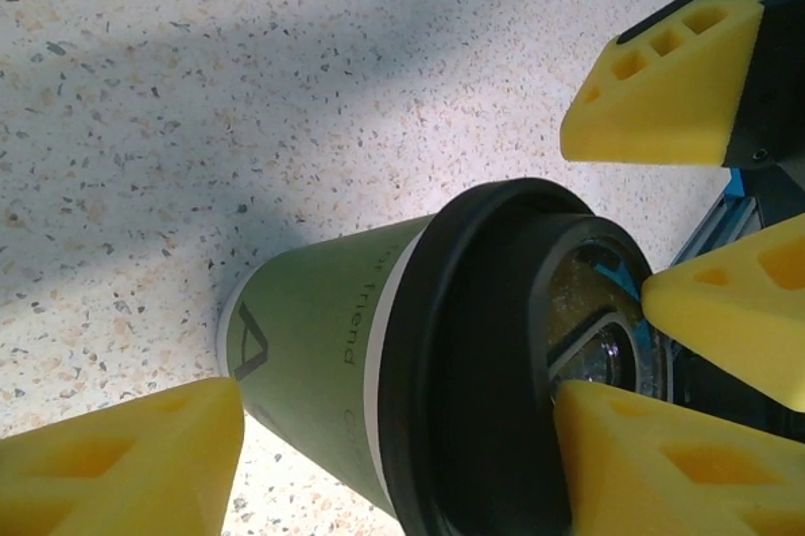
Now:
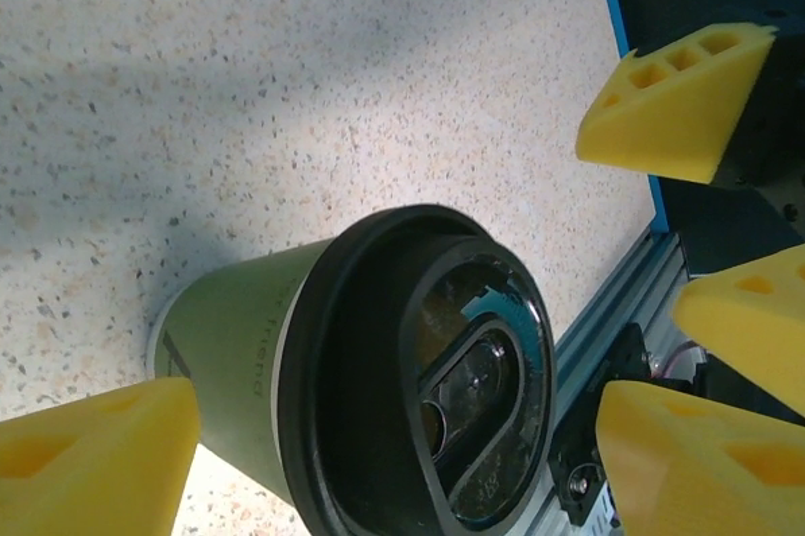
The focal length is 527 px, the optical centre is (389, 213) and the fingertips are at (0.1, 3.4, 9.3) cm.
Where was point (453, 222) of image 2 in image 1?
[560, 199]
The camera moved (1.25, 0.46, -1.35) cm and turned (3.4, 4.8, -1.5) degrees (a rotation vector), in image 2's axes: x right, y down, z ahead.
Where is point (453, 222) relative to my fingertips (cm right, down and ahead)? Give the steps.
Match in image 1: (560, 199)
Lens distortion: small
With the camera's turn undone = (560, 199) rotated by (-3.4, -4.8, 1.5) degrees = (512, 234)
Disparity in x = 512 − 453 = 59 px
Pixels from centre = 512 − 389 = 123 px
Depth = (focal length × move right − pixels from centre × move ahead) ÷ disparity = (527 × 1.25 − 123 × (-1.35)) ÷ 59 = (658.75 − (-166.05)) ÷ 59 = 824.8 ÷ 59 = 14.0 cm
Right of the camera = (x − centre x) × depth ÷ focal length = (453 − 389) × 14.0 ÷ 527 = 1.7 cm
Down from the camera = (y − centre y) × depth ÷ focal length = (222 − 213) × 14.0 ÷ 527 = 0.2 cm
Offset = (right, down, depth) − fingertips = (1.7, 0.2, 14.0) − (0.1, 3.4, 9.3) = (1.6, -3.2, 4.7) cm
Between the fingers? no
